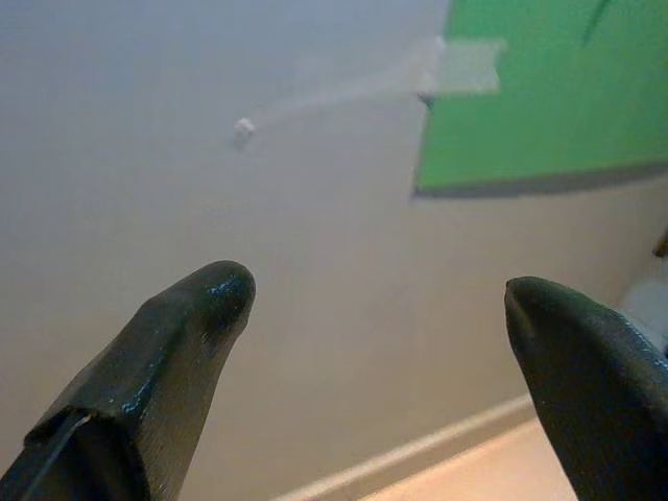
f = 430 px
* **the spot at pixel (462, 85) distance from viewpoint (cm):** 43.7
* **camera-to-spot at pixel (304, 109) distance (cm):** 38.0
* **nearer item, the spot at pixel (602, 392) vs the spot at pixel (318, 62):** spot at pixel (602, 392)
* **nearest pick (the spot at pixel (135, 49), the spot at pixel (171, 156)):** spot at pixel (135, 49)
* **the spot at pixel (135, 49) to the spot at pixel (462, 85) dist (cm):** 30.6
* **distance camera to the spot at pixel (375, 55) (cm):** 38.4
